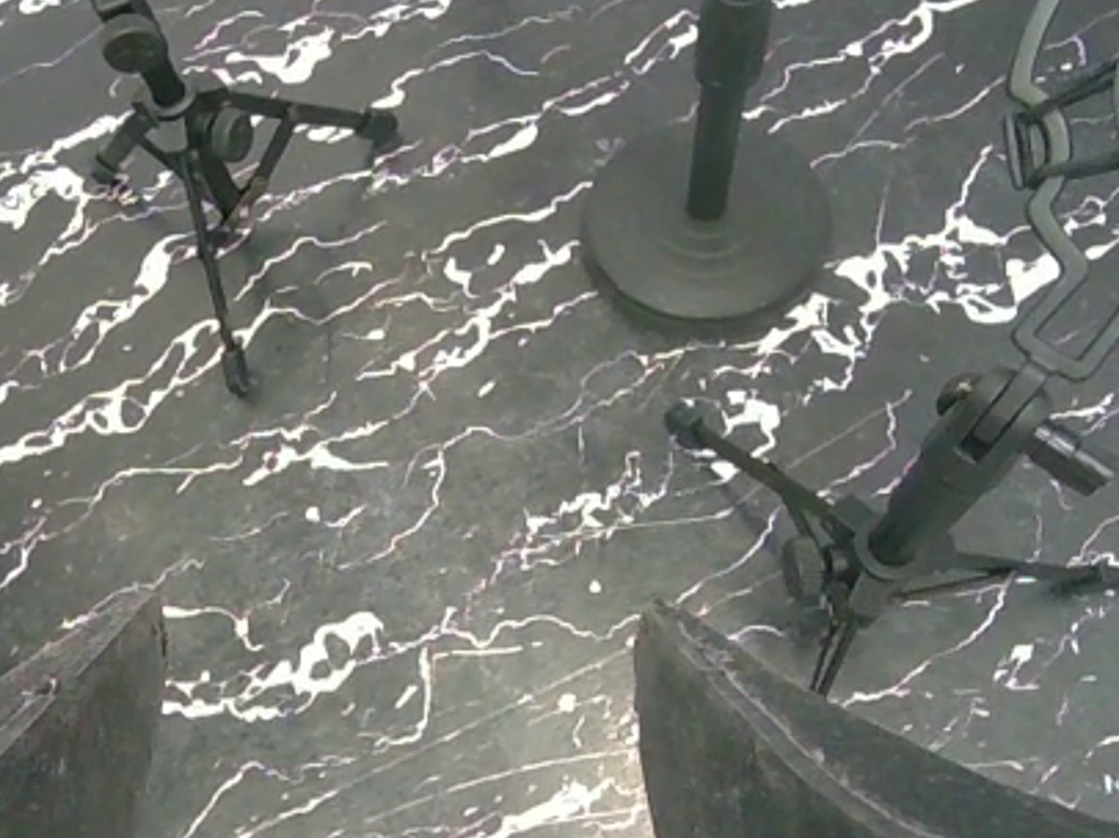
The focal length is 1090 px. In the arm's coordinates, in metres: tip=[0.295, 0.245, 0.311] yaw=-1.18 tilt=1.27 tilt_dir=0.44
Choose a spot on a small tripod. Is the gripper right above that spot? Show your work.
Small tripod: at (194, 128)
Spot straight below the gripper: (522, 832)
Gap right in the image ≈ -0.117 m
Gap up in the image ≈ 0.265 m
Image right, in the arm's axes = (cos(yaw), sin(yaw)) = (cos(-1.18), sin(-1.18)) = (0.381, -0.925)
Image up, in the arm's axes = (-sin(yaw), cos(yaw)) = (0.925, 0.381)
Move = gap right × image right + gap up × image up = -0.117 × (0.381, -0.925) + 0.265 × (0.925, 0.381) = (0.201, 0.209) m
New position = tip + move = (0.295, 0.245) + (0.201, 0.209) = (0.496, 0.454) m
Length of the move = √(0.201² + 0.209²) = 0.290 m
Lined up (within 0.02 m)? 0.290 ≥ 0.02, so no
